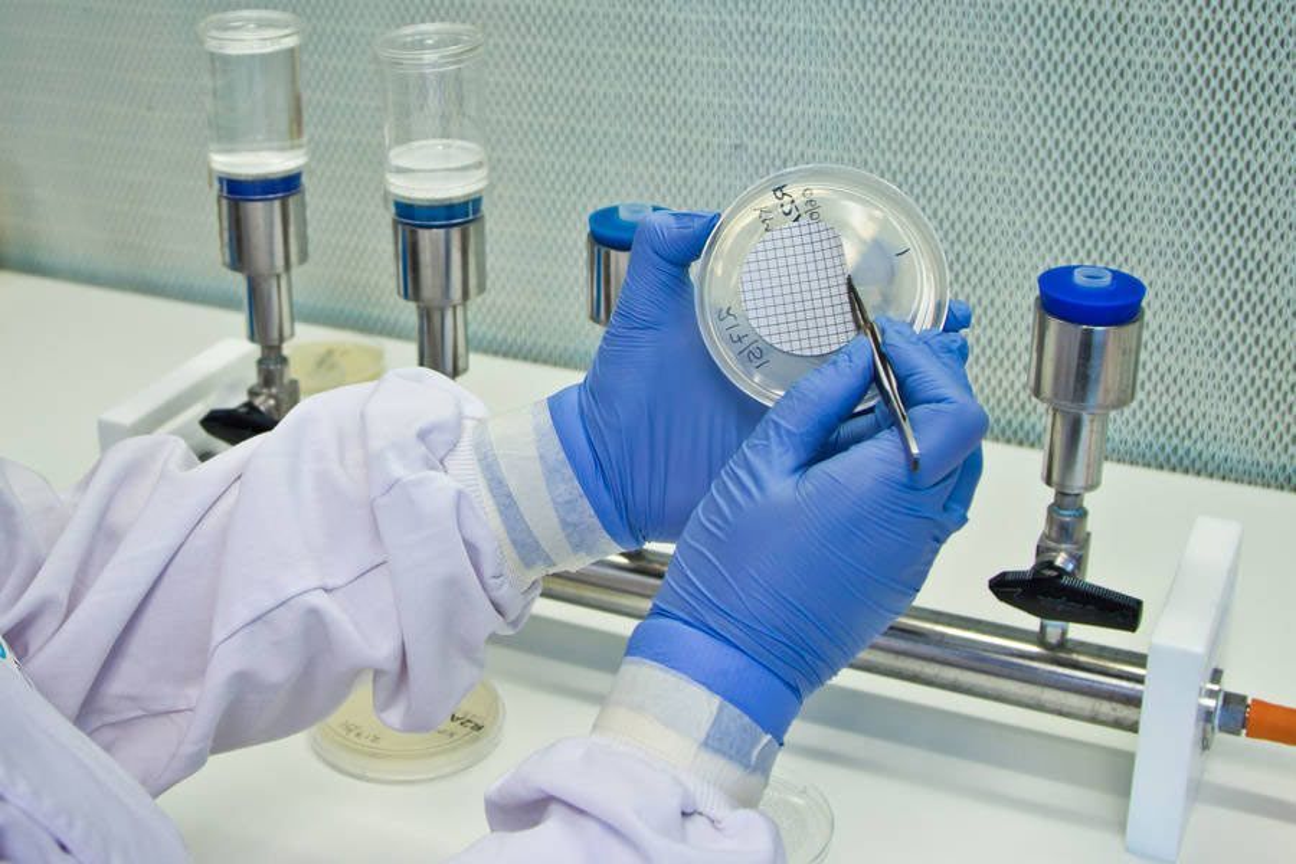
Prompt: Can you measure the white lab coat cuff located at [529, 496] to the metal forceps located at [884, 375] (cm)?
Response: Approximately 16.6 cm

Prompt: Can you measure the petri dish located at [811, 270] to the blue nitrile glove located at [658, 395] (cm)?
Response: Approximately 9.2 cm

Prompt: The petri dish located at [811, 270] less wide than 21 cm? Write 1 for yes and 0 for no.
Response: 1

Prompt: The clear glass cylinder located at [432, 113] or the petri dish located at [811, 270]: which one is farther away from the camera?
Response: The clear glass cylinder

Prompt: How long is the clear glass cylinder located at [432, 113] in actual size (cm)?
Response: Approximately 8.4 cm

